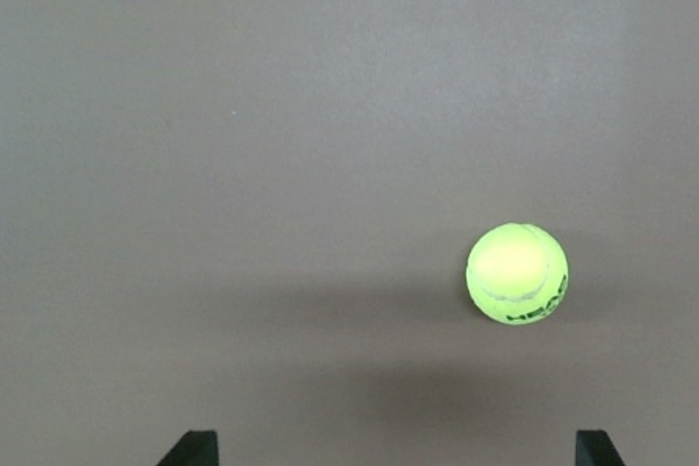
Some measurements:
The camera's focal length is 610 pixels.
Looking through the camera, the tennis ball is about 383 mm away.
Edge to edge, the tennis ball spans 64 mm.
